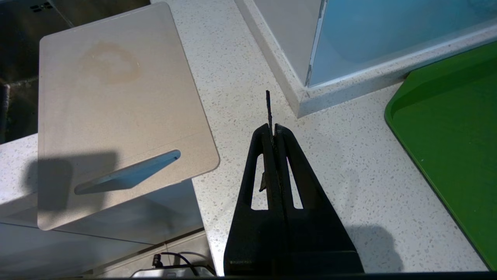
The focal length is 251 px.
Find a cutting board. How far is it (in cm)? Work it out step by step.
Pixel: (116, 108)
Edges: (38, 136), (194, 83)
Apparent size = √((194 - 38)² + (136 - 83)²) = 165 px
Physical size ≈ 24.7 cm
Distance from the camera = focal length · physical size / apparent size = 251 · 24.7 / 165 = 37.6 cm
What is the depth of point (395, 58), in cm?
36.5
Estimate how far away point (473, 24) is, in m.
0.351
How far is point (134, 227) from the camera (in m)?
0.671
